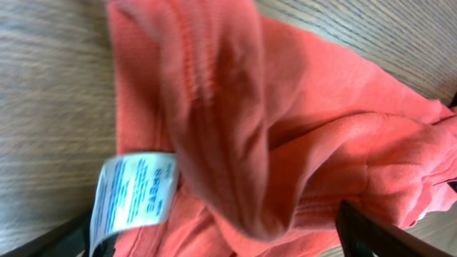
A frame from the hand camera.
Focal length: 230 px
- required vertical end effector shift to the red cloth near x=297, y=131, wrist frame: up: 2cm
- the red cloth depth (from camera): 11cm
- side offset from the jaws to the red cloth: right: 3cm
